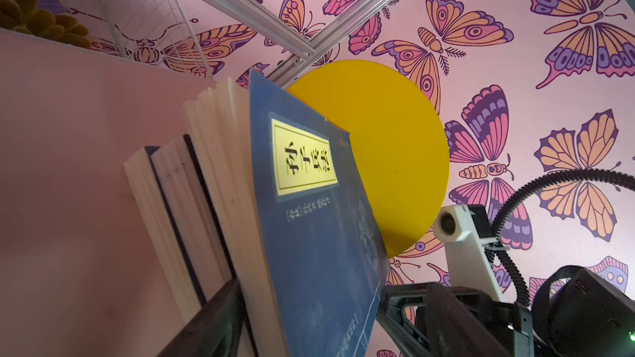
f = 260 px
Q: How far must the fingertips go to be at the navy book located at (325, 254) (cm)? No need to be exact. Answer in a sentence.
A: The navy book located at (325, 254) sits 3 cm from the gripper's fingertips.
